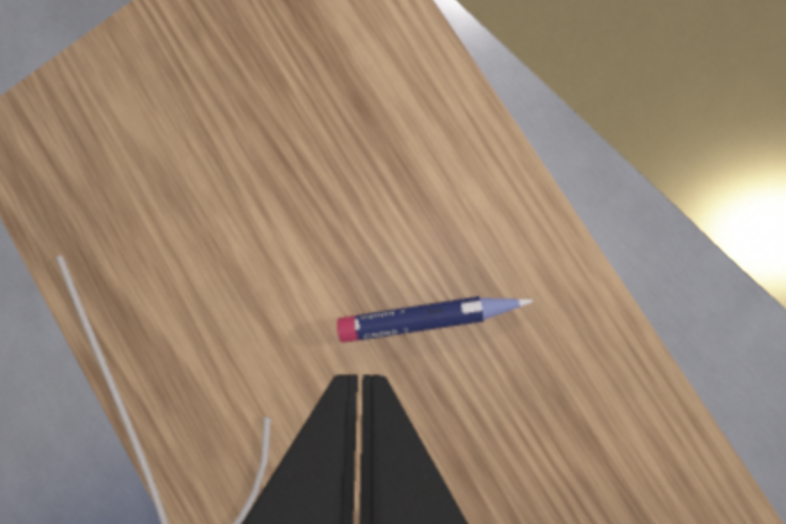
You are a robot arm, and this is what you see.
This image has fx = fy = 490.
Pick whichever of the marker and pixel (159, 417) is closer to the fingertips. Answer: marker
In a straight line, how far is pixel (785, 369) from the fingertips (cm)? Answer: 35.2
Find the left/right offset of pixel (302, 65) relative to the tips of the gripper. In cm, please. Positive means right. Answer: -5.1
